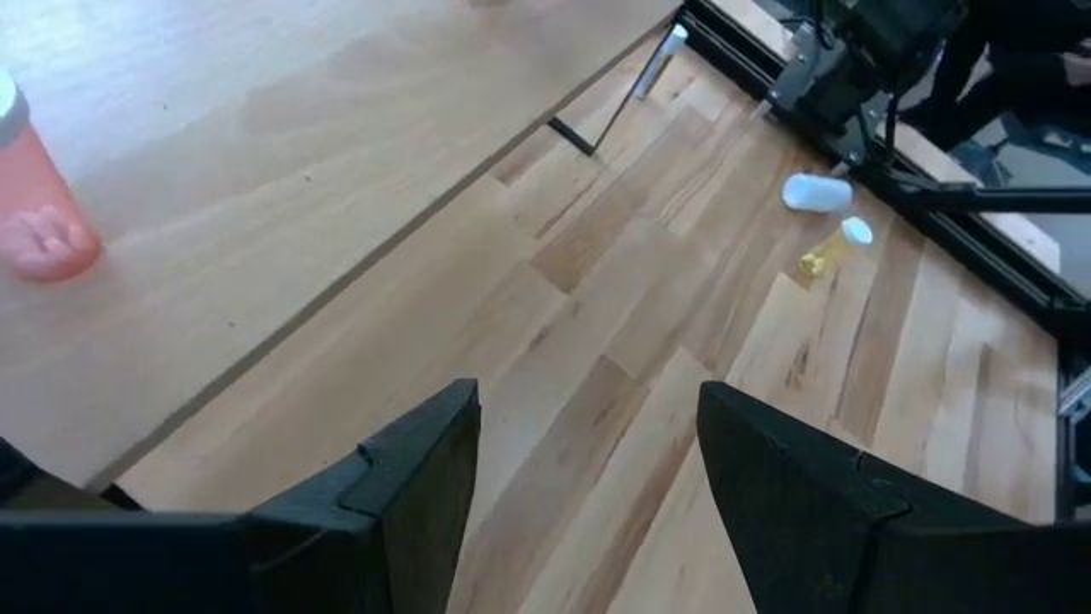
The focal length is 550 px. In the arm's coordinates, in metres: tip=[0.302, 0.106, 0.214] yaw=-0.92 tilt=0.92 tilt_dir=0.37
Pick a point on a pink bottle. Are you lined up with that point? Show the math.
Pink bottle: pixel (36, 188)
Going straight down, the gripper lands at: (423, 549)
Offset right in the picture ≈ -0.130 m
Offset up in the picture ≈ 0.056 m
Picture right, in the arm's axes = (cos(yaw), sin(yaw)) = (cos(-0.92), sin(-0.92)) = (0.606, -0.796)
Picture up, in the arm's axes = (-sin(yaw), cos(yaw)) = (0.796, 0.606)
Move = offset right * picture right + offset up * picture up = -0.130 * (0.606, -0.796) + 0.056 * (0.796, 0.606) = (-0.034, 0.137) m
Goal = tip + move = (0.302, 0.106) + (-0.034, 0.137) = (0.268, 0.243) m
Distance to move = sqrt((-0.034)^2 + 0.137^2) = 0.141 m
Lined up (within 0.02 m)? 0.141 >= 0.02, so no
